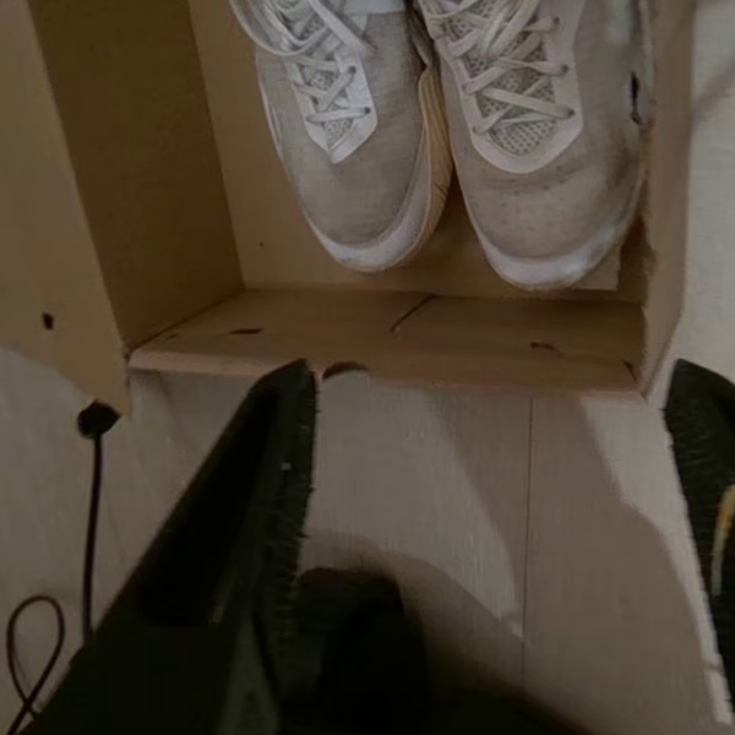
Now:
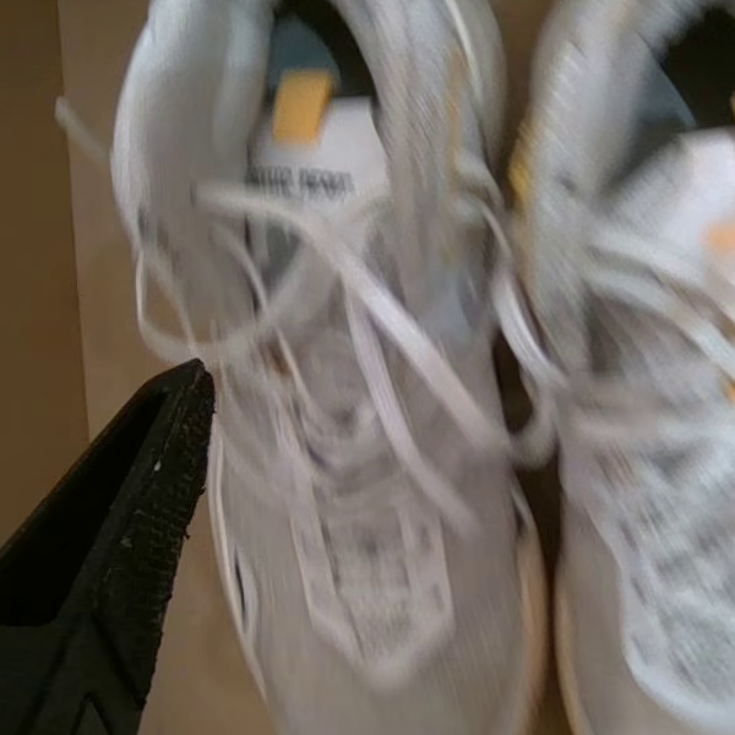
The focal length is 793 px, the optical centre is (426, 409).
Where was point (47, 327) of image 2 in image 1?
[179, 2]
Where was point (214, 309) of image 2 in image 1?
out of view
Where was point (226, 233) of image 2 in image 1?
out of view
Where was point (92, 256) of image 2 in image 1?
out of view
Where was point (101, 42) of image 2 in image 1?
out of view
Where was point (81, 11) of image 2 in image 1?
out of view
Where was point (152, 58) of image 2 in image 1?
out of view
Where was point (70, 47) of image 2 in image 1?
out of view
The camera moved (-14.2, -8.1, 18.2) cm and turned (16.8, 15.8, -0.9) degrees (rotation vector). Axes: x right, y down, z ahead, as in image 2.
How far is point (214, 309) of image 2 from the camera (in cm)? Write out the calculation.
Match in image 1: out of view, so can't triangulate
Depth by eye ≈ 22.9 cm
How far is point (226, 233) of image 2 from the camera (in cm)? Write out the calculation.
Match in image 1: out of view, so can't triangulate
Depth by eye ≈ 22.0 cm
